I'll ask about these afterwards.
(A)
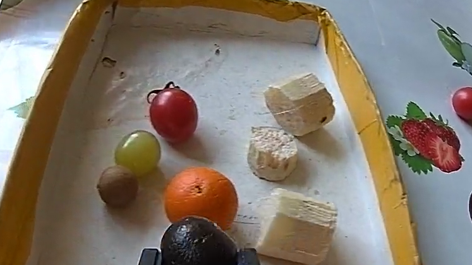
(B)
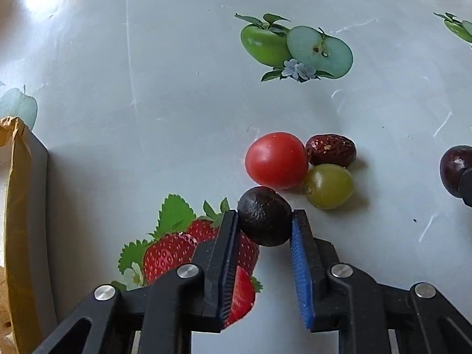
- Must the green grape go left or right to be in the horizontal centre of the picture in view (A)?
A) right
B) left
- A) right
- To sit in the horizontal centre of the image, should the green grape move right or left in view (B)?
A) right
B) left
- B) left
